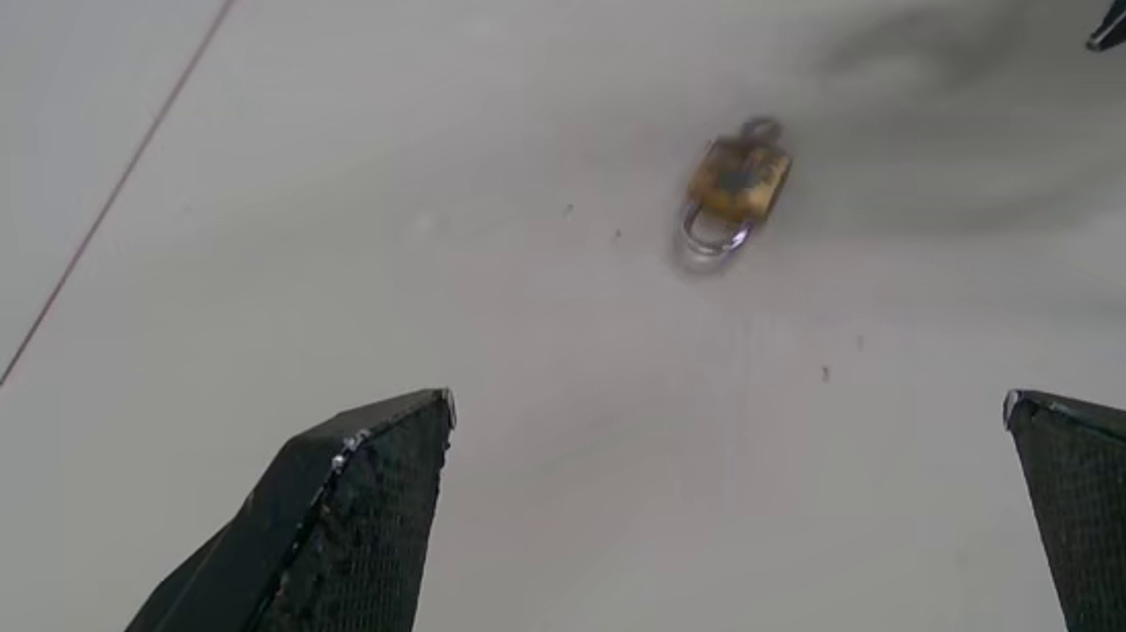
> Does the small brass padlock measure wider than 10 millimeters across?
Yes.
